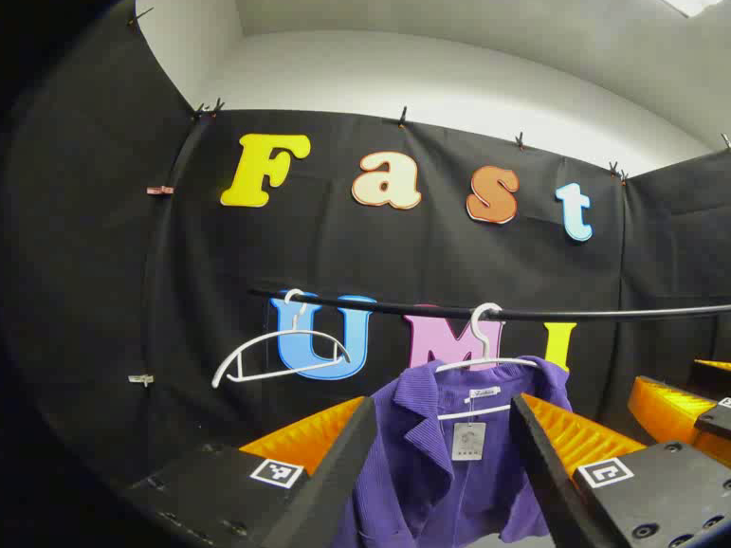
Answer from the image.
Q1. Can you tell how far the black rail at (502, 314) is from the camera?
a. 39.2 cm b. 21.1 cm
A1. a. 39.2 cm

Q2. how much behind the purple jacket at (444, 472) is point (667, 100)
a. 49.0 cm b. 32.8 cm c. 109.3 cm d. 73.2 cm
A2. d. 73.2 cm

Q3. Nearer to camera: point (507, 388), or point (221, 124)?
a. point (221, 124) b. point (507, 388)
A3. b. point (507, 388)

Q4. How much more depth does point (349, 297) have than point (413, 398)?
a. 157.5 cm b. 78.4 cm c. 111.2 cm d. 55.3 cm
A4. d. 55.3 cm

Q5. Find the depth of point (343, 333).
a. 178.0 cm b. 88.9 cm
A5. b. 88.9 cm

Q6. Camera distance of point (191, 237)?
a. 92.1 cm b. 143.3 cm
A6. a. 92.1 cm

